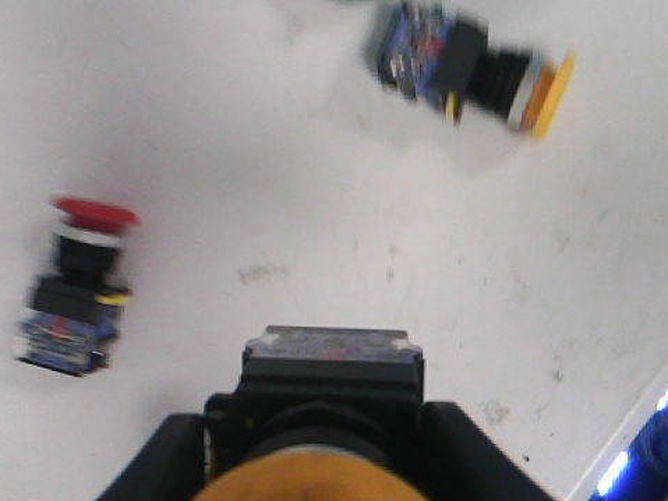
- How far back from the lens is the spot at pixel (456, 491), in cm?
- 8.8 cm.
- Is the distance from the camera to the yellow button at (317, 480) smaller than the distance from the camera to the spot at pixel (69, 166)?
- Yes.
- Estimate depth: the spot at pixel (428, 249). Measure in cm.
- 32.2 cm.
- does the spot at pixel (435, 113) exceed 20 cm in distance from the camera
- Yes.
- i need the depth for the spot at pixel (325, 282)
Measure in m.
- 0.327 m.
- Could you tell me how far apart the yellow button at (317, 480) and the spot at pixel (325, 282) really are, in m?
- 0.247 m.
